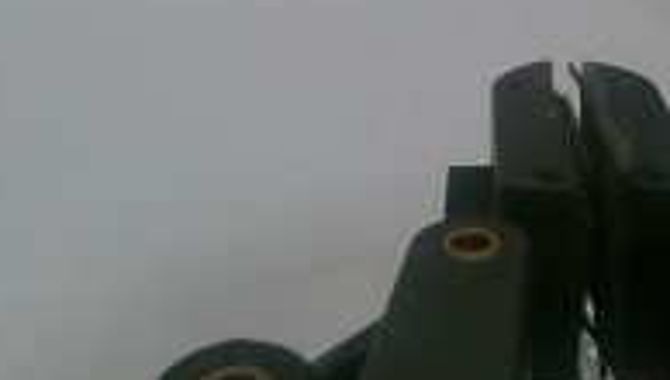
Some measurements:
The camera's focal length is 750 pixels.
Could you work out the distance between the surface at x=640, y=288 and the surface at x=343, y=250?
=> About 11.6 centimeters
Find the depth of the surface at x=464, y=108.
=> About 22.6 centimeters
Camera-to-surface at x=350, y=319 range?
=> About 17.7 centimeters
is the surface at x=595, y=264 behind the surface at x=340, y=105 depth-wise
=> No
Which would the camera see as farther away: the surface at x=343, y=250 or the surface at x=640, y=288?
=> The surface at x=343, y=250
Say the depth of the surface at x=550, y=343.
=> About 8.4 centimeters
